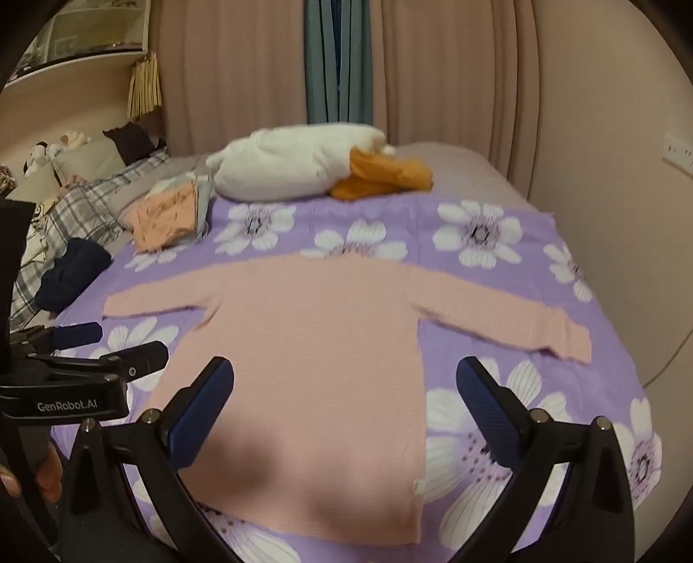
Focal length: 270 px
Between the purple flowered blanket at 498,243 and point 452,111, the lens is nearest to the purple flowered blanket at 498,243.
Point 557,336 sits 342 mm from the camera.
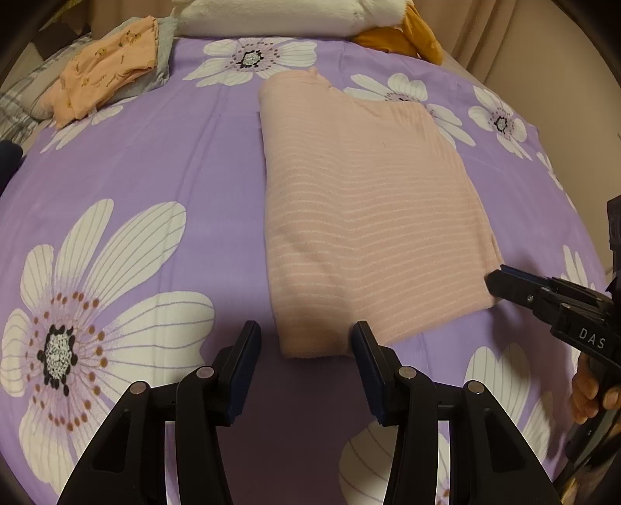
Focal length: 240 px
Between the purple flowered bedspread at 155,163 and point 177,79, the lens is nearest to the purple flowered bedspread at 155,163.
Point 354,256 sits 127 mm from the camera.
